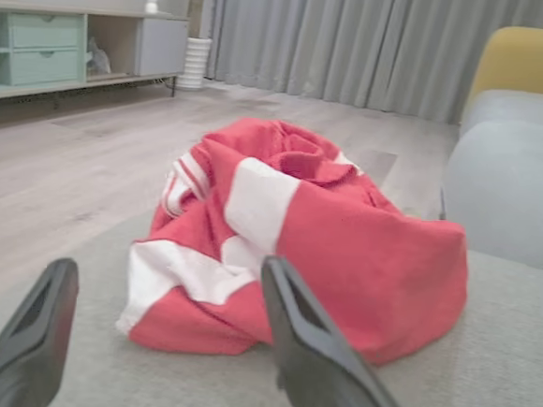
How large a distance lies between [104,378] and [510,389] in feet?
0.737

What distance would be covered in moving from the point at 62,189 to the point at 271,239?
1.267 m

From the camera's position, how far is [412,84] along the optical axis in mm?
3656

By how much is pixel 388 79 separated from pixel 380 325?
11.988ft

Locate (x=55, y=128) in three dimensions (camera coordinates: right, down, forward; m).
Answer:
(-0.953, -0.343, 1.924)

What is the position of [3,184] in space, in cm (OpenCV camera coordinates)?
(-82.5, -6.5, 129.4)

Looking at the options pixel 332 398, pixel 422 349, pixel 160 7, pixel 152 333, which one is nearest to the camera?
pixel 332 398

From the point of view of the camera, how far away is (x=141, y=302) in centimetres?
24.4

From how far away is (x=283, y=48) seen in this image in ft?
12.587

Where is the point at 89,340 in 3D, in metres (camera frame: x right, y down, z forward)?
(-0.106, 0.081, 0.252)

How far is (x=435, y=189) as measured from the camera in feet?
6.618

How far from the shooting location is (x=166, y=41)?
274.4 cm

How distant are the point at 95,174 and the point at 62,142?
0.381 meters

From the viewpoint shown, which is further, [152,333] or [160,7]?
[160,7]

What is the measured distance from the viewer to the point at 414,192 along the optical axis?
76.20 inches

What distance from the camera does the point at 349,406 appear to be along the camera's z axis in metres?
0.071

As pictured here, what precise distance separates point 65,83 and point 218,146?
206.5 centimetres

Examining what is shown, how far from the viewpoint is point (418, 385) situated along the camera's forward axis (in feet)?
0.881

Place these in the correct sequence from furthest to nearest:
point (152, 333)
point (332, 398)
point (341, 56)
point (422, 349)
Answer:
point (341, 56) → point (422, 349) → point (152, 333) → point (332, 398)

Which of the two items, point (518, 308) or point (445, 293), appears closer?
point (445, 293)

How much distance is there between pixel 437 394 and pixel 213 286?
0.438 feet

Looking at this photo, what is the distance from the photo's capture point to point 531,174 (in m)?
0.967

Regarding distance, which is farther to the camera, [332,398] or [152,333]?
[152,333]
